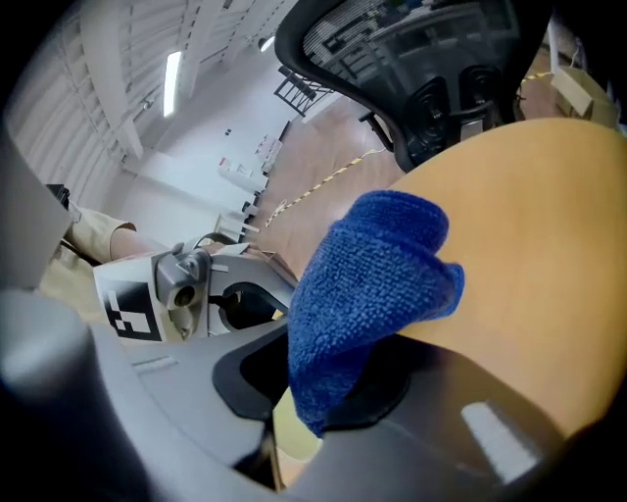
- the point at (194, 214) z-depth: 2.48 m
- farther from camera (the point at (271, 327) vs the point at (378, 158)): the point at (378, 158)
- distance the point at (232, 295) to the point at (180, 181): 3.71 m
